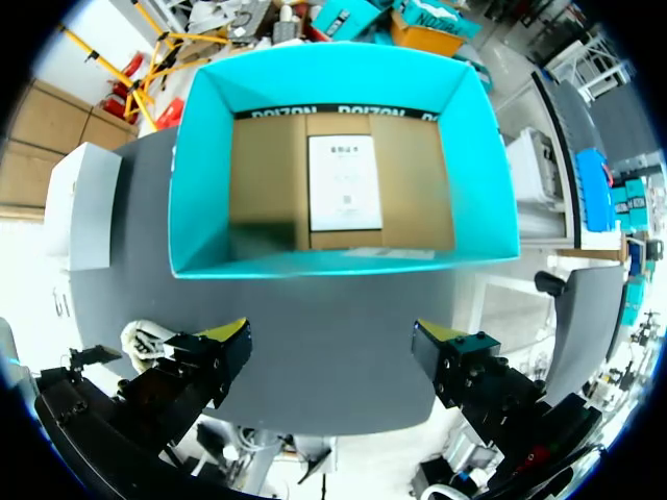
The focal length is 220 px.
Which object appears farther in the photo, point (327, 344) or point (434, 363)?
point (327, 344)

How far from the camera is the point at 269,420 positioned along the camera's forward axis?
0.35 m

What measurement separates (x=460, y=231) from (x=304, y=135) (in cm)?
30.7

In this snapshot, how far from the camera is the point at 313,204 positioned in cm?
34.4

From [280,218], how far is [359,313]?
19.8 cm

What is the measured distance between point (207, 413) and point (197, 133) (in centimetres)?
57.0

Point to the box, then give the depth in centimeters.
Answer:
[344,177], 34.4 centimeters

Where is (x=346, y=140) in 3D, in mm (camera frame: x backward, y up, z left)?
(-343, 181, -22)

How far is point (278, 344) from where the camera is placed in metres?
0.35

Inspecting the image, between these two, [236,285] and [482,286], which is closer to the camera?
[236,285]

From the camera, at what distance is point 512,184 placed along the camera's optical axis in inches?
7.58

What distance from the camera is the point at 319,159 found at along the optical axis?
0.34 m

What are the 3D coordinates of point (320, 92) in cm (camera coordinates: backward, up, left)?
(-28.5, 24.3, 2.0)

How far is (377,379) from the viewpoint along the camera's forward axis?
35.1 centimetres

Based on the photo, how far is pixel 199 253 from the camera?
0.812 ft

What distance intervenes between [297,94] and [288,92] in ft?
0.05

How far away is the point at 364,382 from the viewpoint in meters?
0.35

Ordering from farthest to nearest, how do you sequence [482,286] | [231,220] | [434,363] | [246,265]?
[482,286], [231,220], [246,265], [434,363]
